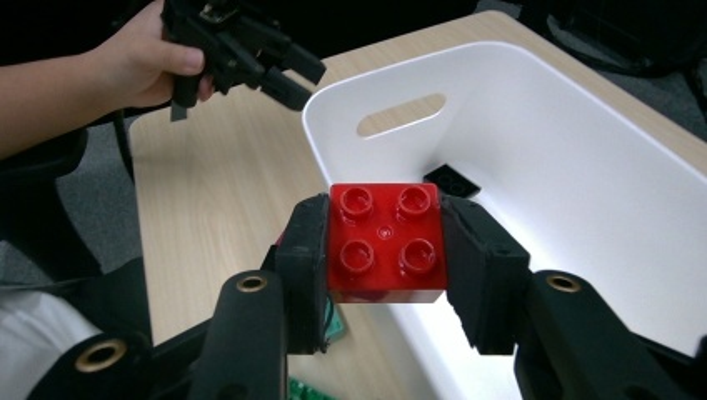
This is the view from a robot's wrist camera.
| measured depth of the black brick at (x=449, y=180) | 35 cm |
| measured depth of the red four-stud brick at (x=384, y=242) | 10 cm |
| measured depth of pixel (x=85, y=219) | 116 cm |
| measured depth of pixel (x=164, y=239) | 36 cm |
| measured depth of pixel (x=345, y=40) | 79 cm |
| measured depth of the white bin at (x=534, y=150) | 29 cm |
